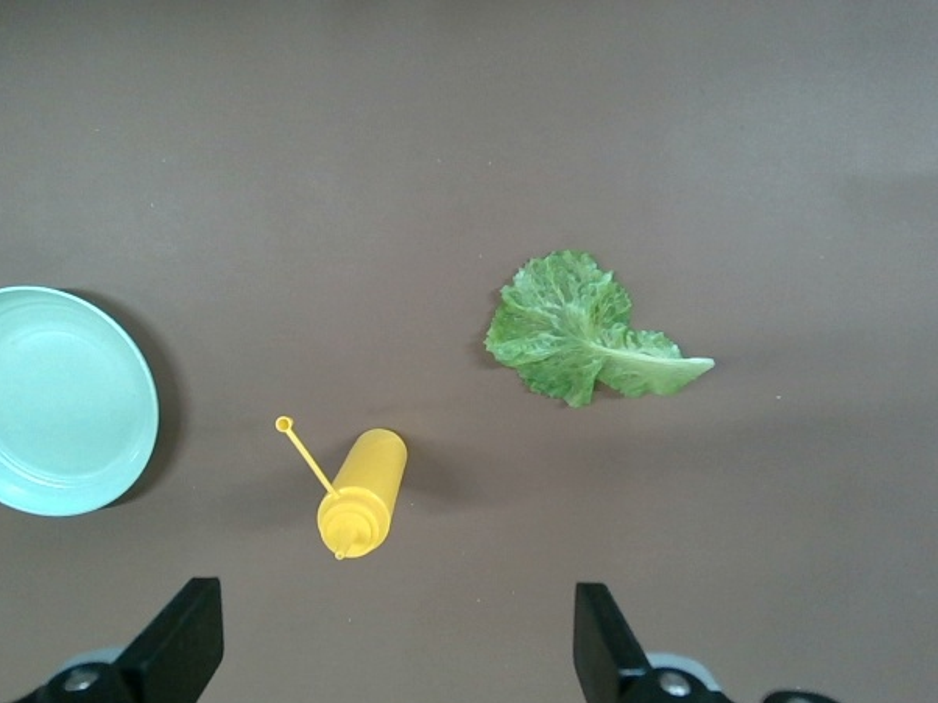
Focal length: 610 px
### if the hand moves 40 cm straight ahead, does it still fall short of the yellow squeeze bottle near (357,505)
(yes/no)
no

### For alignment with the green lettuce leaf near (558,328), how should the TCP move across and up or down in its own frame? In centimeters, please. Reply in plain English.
To line the gripper up with the green lettuce leaf near (558,328) in its own frame, it should move 10.7 cm to the right and 6.1 cm up.

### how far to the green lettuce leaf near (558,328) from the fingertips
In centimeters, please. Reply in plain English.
Right now, the green lettuce leaf near (558,328) is 35.2 cm from the gripper tips.

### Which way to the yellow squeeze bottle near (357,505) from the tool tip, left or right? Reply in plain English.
The yellow squeeze bottle near (357,505) is positioned to the gripper's left.

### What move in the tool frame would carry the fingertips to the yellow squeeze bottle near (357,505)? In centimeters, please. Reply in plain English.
The hand-frame displacement from the fingertips to the yellow squeeze bottle near (357,505) is 4.1 cm to the left, 4.6 cm down and 21.2 cm forward.

